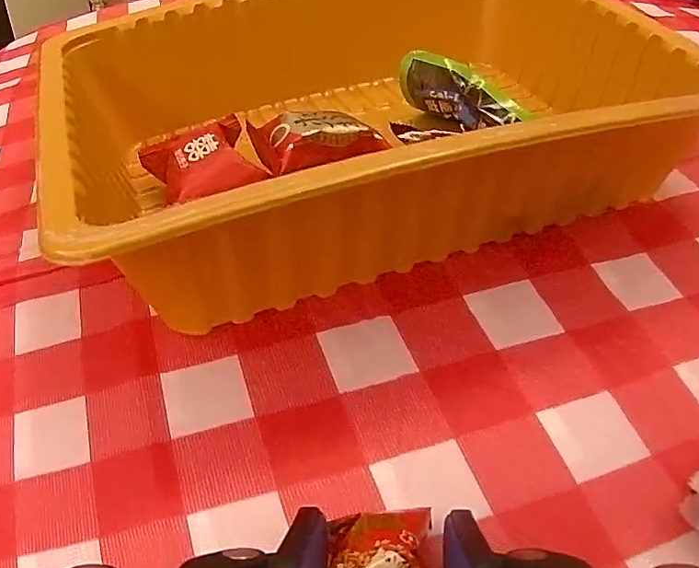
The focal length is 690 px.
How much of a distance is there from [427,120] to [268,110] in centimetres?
8.7

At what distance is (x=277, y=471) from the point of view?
19.6cm

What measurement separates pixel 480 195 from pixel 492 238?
0.03 metres

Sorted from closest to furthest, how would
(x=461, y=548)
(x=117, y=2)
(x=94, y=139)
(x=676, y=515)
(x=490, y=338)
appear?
(x=461, y=548) < (x=676, y=515) < (x=490, y=338) < (x=94, y=139) < (x=117, y=2)

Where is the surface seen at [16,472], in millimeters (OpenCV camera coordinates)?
(-110, 58, 199)

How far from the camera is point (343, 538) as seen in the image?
0.14 m

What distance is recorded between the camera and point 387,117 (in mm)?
352

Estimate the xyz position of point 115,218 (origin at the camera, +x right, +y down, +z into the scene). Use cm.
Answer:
(-8.6, -2.5, 24.2)

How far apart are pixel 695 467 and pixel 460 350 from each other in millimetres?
87

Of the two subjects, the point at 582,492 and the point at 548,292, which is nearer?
the point at 582,492

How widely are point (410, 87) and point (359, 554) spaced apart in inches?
9.63

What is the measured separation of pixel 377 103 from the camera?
0.36 meters

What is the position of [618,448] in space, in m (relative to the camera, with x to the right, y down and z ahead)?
(0.082, 0.049, 0.194)

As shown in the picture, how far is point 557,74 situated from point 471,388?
0.684 feet

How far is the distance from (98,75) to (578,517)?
0.30 metres

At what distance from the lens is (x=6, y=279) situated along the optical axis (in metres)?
0.27

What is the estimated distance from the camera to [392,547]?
139 mm

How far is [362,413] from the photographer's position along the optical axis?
0.21 meters

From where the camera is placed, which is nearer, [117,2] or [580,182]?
[580,182]

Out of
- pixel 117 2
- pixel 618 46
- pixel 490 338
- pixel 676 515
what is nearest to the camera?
pixel 676 515

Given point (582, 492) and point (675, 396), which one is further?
point (675, 396)

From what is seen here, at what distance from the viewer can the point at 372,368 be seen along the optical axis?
22.4cm

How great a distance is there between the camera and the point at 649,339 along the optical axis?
228 millimetres
